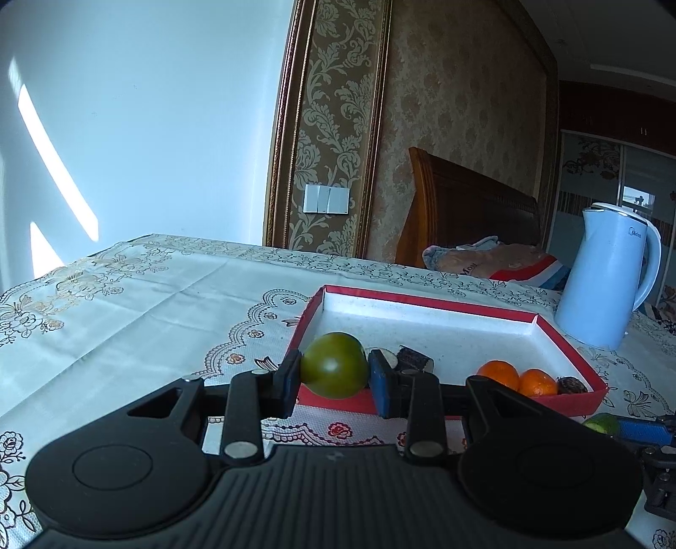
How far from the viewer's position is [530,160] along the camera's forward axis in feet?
7.033

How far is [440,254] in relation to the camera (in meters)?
1.239

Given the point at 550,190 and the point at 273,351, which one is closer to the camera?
the point at 273,351

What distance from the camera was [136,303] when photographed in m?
0.351

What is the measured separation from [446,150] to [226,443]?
1.619 metres

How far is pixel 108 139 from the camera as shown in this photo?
0.621 meters

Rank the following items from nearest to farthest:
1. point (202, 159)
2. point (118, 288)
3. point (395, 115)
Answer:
point (118, 288), point (202, 159), point (395, 115)

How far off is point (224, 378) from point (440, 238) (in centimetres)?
122.5

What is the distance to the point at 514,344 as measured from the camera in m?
0.367

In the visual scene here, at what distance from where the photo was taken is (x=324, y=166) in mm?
974

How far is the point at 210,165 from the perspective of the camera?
0.809 metres

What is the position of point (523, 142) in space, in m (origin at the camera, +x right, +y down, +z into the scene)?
(1.486, -1.090, 1.992)

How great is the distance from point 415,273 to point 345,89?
69.7 cm

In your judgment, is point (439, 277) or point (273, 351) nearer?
point (273, 351)

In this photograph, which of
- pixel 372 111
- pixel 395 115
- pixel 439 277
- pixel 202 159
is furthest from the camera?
pixel 395 115

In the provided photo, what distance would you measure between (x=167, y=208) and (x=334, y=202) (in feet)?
1.747

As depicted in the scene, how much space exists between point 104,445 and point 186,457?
0.021 metres

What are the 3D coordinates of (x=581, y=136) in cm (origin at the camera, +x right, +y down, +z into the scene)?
(285.1, -166.9, 252.6)

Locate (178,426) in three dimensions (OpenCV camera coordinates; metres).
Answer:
(-0.038, 0.036, 0.065)

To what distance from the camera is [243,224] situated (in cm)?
90.6

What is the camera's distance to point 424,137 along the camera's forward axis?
128.9 cm

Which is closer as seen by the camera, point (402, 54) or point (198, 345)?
point (198, 345)

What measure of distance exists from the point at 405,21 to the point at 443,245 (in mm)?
1048
